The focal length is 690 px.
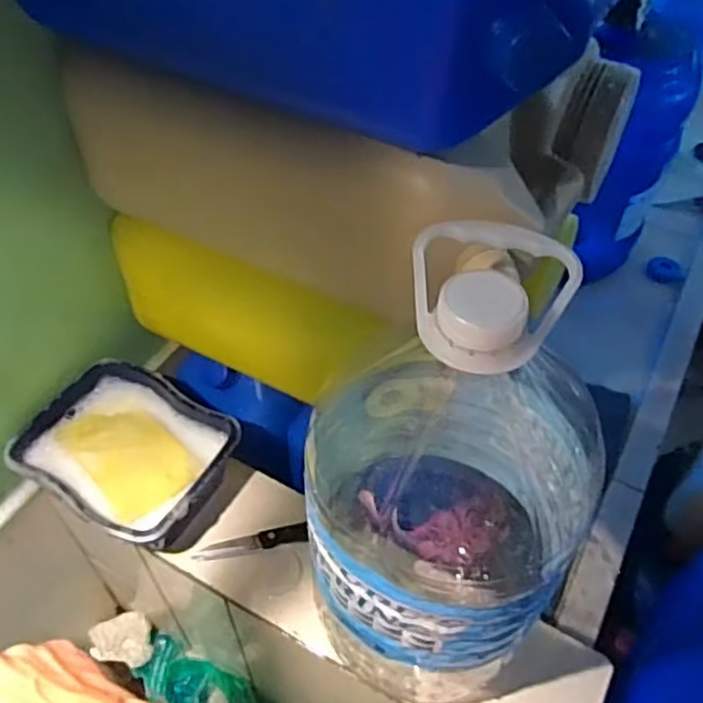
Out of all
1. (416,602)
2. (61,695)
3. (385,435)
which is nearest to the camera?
(61,695)

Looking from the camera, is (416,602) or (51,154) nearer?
(416,602)

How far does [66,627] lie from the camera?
99.8cm

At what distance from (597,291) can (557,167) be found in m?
0.697

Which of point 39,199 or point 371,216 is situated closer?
point 371,216

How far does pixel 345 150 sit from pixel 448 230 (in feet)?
0.463

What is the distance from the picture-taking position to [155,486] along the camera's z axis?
2.296 feet

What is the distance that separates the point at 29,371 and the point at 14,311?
0.224ft

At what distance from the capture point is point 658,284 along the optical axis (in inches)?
48.42

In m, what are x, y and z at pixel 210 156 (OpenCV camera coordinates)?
(-0.116, -0.162, 0.577)

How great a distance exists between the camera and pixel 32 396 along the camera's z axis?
751 millimetres

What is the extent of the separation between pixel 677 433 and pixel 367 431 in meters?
1.863

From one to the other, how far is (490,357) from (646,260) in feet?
3.516

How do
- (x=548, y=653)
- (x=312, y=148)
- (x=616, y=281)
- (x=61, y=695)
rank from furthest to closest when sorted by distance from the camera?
(x=616, y=281) > (x=548, y=653) > (x=312, y=148) > (x=61, y=695)

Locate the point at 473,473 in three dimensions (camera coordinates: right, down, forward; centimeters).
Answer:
(11.3, 11.4, 63.7)

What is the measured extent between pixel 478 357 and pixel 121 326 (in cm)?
58.4

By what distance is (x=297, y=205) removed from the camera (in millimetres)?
566

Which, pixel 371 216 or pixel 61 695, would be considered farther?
pixel 371 216

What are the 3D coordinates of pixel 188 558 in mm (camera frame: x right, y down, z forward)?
(-171, 218, 721)

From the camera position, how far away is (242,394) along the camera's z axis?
83.0 cm

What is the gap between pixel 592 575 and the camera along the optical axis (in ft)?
2.820

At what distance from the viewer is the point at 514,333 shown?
353 mm

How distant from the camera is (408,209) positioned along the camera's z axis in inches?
19.61
